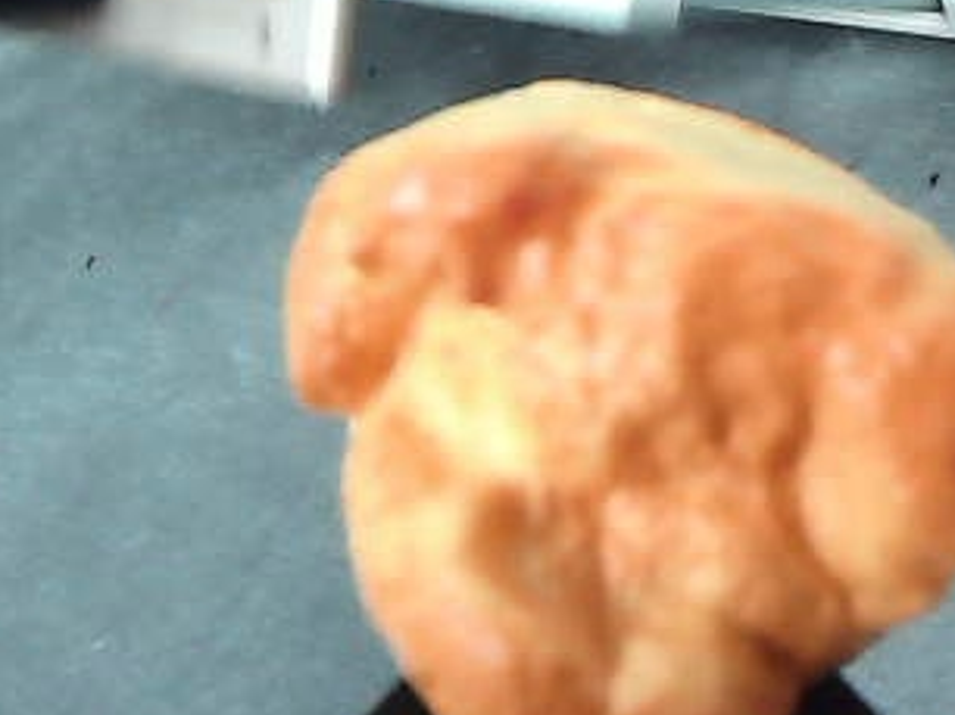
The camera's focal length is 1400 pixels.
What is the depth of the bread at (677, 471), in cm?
8.7
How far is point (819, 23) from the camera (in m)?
0.448
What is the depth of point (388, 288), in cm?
8.5
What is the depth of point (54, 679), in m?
0.423
